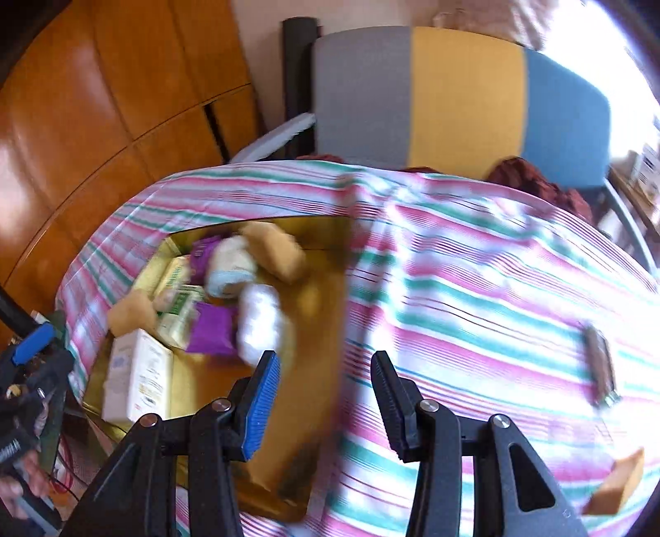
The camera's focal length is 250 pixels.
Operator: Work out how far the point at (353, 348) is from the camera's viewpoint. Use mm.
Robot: About 221 millimetres.
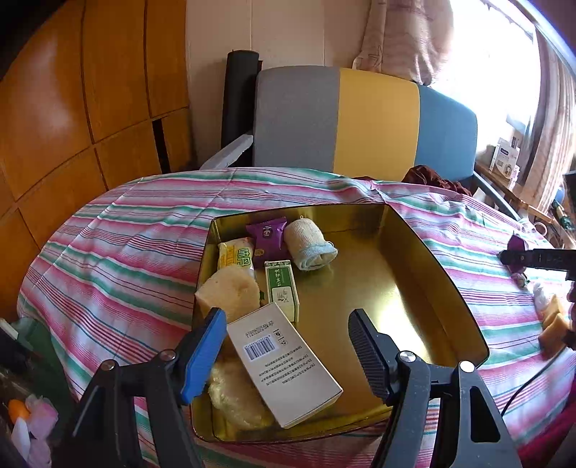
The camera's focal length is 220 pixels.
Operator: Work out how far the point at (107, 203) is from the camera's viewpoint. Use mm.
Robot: About 471 millimetres.
